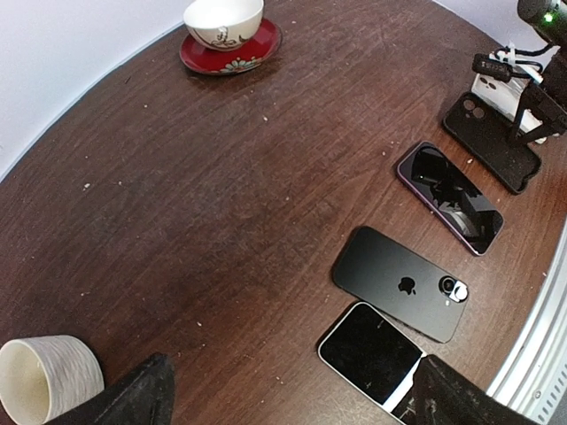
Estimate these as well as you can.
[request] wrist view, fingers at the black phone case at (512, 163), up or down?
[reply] up
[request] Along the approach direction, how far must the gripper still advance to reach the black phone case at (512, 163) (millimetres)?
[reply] approx. 279 mm
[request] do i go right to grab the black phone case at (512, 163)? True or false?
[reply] true
